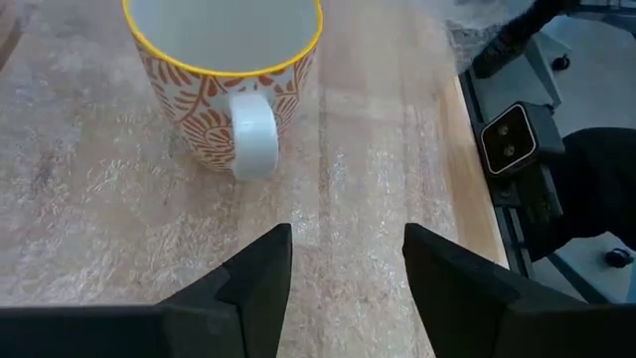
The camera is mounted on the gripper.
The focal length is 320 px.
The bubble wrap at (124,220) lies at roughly 18.9 cm from the camera.
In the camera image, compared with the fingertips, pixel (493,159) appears higher.
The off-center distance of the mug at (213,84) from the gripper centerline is 5.2 cm to the left.
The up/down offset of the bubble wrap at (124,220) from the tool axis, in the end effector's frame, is 2.9 cm down.
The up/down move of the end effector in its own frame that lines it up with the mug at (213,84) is 5.0 cm up.
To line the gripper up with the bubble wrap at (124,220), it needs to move 12.6 cm to the left.
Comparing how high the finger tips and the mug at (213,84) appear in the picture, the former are lower.
